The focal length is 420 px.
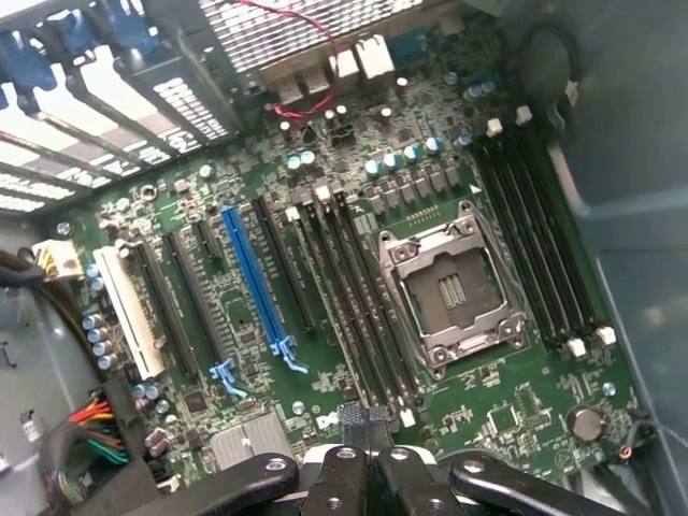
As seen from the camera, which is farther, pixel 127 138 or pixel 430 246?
pixel 430 246

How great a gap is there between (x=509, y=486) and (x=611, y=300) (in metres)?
0.226

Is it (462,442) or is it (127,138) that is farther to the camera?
(462,442)

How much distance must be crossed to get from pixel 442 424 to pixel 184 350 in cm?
17.4

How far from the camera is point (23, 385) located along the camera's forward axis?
22.2cm

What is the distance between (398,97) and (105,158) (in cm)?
18.2

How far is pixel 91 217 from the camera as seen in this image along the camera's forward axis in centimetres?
27.6

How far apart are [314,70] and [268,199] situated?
0.278 feet

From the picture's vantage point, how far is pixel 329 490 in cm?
8.8

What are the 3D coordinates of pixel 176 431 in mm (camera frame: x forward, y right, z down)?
(277, -110, 111)

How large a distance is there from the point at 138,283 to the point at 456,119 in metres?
0.235

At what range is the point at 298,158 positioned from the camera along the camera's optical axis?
26.9 centimetres

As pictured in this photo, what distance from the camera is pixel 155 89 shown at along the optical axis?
0.182 meters

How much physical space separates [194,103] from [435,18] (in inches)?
6.17

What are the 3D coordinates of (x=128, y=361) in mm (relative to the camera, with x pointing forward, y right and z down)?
(276, -141, 65)

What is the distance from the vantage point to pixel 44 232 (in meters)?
0.275

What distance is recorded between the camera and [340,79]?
0.250 metres

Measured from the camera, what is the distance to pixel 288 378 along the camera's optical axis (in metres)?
0.277

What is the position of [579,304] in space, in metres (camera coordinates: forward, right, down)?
(0.275, 0.155, 0.027)

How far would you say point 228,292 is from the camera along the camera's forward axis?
27.7cm
